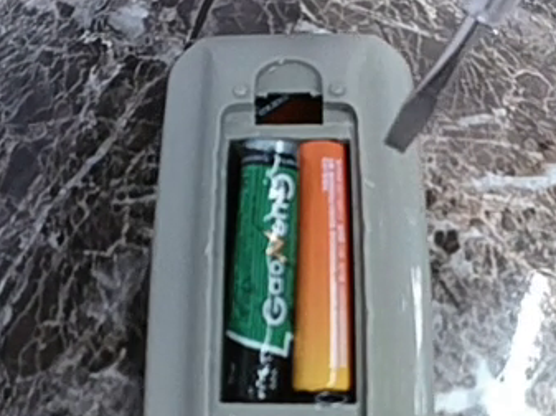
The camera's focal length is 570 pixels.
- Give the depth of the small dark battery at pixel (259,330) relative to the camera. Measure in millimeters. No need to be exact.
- Around 88 mm.
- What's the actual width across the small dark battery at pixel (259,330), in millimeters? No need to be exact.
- That'd be about 10 mm.
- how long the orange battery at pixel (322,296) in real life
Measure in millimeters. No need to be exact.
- Somewhere around 42 mm.
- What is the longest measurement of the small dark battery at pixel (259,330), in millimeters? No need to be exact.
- It's about 44 mm long.
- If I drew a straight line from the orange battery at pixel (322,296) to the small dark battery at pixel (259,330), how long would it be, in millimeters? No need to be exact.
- Looks like 11 mm.
